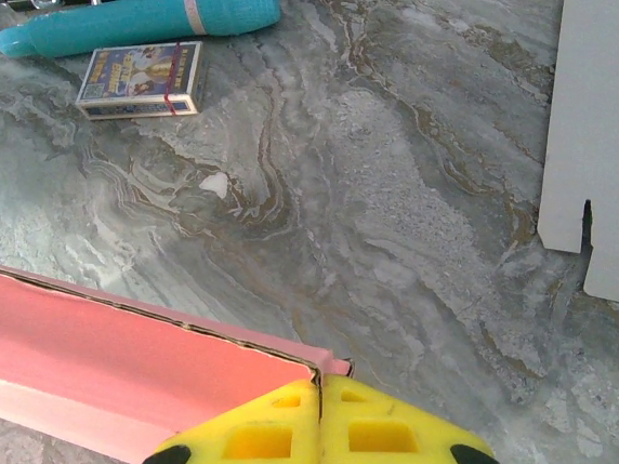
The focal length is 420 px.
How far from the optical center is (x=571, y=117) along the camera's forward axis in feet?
0.927

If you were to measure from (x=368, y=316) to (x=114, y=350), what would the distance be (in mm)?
159

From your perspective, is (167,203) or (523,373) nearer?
(523,373)

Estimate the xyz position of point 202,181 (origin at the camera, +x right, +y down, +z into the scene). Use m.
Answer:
(-0.073, -0.035, 0.293)

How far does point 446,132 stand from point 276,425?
26.5 cm

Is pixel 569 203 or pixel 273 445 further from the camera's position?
pixel 569 203

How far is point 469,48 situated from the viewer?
0.329 meters

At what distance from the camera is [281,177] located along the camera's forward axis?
288mm

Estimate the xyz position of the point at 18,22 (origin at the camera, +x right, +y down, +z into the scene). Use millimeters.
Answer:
(-269, -195, 396)

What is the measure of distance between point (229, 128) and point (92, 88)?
0.110 meters

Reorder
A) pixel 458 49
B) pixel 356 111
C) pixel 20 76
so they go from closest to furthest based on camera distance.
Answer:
pixel 356 111, pixel 458 49, pixel 20 76

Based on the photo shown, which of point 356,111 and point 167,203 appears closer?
point 167,203

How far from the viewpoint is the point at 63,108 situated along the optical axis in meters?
0.339

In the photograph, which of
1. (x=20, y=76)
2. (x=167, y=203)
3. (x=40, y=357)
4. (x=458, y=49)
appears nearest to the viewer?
(x=40, y=357)

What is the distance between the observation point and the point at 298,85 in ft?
1.071

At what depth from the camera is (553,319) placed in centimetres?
22.8

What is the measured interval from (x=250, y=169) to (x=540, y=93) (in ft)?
0.705

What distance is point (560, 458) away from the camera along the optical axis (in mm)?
197

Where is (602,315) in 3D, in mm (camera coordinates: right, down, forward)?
(160, 46, 226)

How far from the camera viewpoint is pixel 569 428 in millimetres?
203

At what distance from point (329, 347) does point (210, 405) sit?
13.9 centimetres

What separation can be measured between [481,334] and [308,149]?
6.42 inches

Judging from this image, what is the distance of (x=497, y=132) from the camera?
0.289m
